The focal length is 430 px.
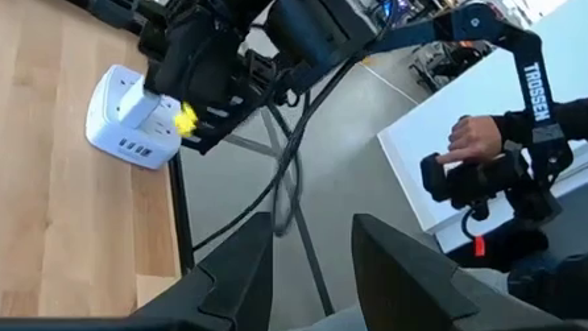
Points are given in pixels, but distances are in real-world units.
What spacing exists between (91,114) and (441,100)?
327.2cm

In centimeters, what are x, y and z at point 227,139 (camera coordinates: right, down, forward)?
(-32.8, -13.0, 208.4)

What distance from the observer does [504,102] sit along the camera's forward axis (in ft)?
10.05

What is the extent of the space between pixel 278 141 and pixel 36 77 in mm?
1991

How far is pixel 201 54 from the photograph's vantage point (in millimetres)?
339

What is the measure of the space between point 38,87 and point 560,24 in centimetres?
313.5

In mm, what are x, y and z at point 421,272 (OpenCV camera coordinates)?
(22, 18, 74)

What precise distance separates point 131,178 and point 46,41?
0.20 m

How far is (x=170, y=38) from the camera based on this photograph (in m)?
0.35

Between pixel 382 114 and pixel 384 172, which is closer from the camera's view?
pixel 384 172

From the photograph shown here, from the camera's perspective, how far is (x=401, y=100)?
4.97 metres

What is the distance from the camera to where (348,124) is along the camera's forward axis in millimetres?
3374

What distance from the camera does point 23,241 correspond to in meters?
0.35

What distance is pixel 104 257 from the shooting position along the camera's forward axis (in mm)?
397

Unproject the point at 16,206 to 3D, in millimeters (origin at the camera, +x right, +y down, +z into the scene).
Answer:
(-244, 36, 361)

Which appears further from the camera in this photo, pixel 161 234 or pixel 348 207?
pixel 348 207

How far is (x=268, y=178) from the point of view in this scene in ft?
7.03

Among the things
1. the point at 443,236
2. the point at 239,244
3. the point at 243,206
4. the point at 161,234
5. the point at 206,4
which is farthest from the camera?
the point at 443,236

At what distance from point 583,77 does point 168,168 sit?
2845 millimetres

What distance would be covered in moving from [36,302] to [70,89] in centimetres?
25.2

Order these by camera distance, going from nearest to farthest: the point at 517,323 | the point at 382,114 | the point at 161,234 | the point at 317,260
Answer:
1. the point at 517,323
2. the point at 161,234
3. the point at 317,260
4. the point at 382,114

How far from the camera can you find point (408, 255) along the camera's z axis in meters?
0.08

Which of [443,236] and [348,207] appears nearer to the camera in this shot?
[348,207]
